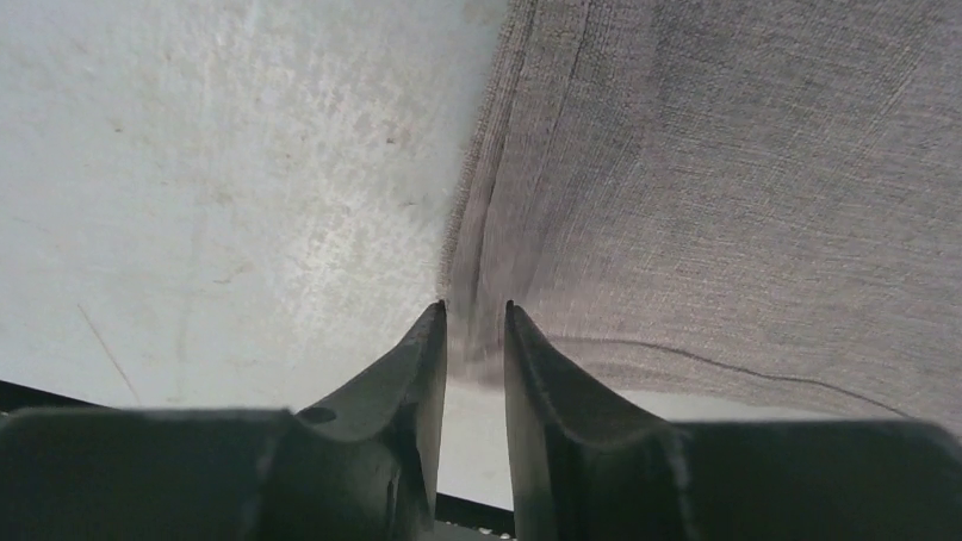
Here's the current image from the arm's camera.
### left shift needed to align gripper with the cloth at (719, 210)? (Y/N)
N.

